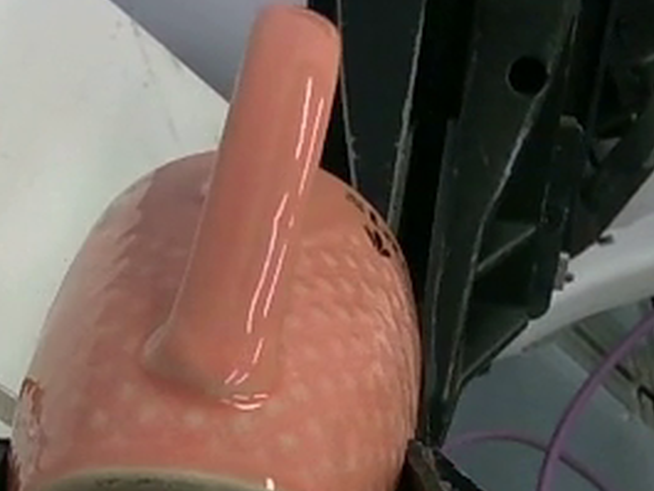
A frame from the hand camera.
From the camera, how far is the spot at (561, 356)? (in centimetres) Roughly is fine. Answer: approximately 94cm
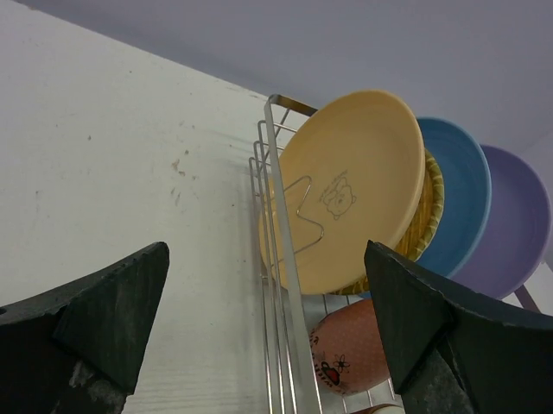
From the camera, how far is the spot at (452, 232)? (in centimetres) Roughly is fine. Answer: approximately 29cm
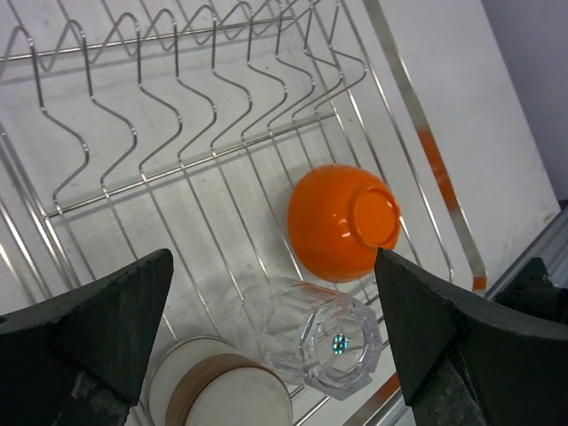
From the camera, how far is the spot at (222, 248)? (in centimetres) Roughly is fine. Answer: approximately 31cm
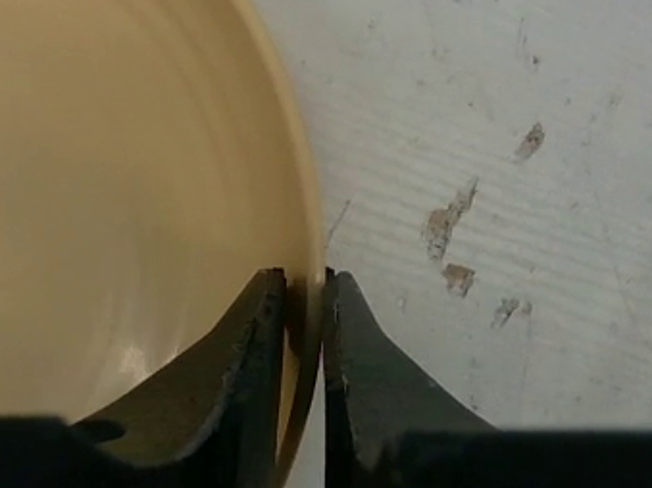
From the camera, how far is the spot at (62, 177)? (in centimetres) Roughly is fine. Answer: approximately 17cm
